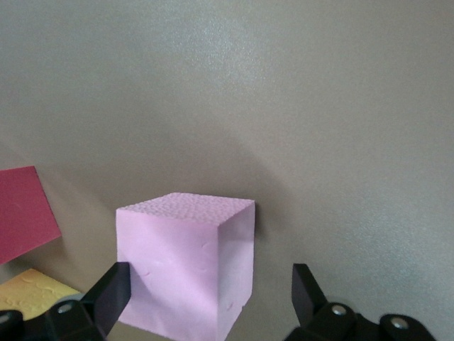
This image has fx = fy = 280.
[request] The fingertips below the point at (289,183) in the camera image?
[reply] yes
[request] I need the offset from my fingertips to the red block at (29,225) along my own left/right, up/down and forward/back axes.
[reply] left 13.1 cm; up 2.3 cm; forward 3.0 cm
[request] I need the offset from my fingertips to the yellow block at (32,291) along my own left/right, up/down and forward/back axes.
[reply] left 13.7 cm; down 2.9 cm; forward 3.6 cm
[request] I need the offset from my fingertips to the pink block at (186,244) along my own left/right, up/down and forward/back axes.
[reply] left 1.0 cm; up 3.0 cm; back 2.7 cm
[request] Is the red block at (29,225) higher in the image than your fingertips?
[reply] yes
